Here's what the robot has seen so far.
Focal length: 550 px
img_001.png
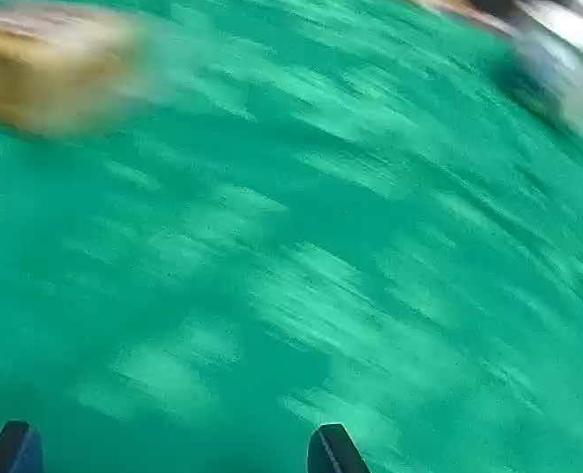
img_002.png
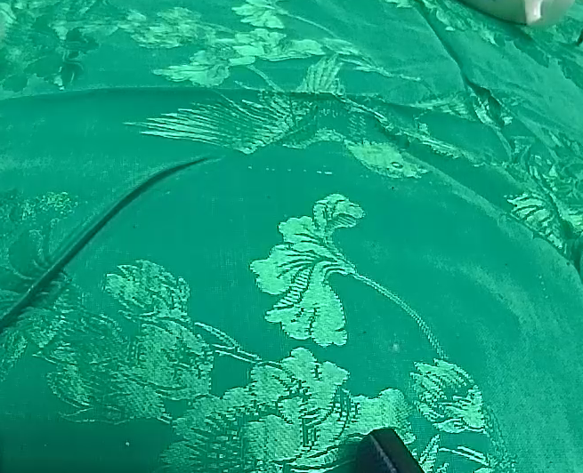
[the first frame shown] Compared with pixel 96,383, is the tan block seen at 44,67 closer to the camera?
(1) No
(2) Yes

(1)

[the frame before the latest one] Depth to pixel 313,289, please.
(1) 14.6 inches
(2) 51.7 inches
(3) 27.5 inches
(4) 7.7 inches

(4)

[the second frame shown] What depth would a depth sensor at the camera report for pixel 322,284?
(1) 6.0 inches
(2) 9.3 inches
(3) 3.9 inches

(1)

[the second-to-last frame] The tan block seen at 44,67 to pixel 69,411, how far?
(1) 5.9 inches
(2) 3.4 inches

(1)

